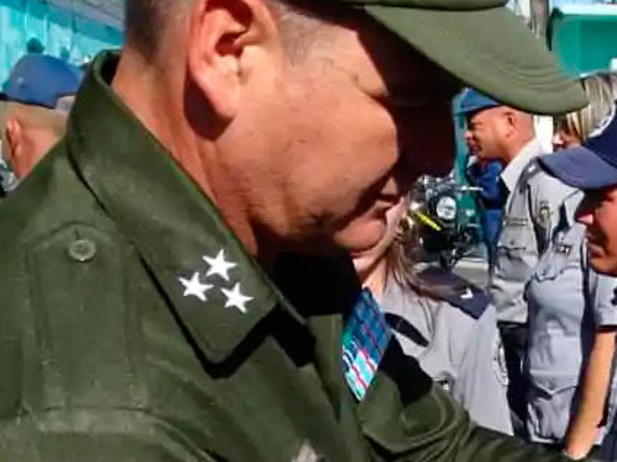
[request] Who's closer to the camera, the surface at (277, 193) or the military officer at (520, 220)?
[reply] The surface at (277, 193) is in front.
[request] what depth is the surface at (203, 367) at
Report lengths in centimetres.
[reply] That's 127.6 cm.
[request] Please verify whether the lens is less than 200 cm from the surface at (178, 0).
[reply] Yep.
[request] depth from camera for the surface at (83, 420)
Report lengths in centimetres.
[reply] 119.4 cm or so.
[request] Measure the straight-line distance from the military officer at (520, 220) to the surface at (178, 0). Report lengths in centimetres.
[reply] Roughly 270.9 cm in a straight line.
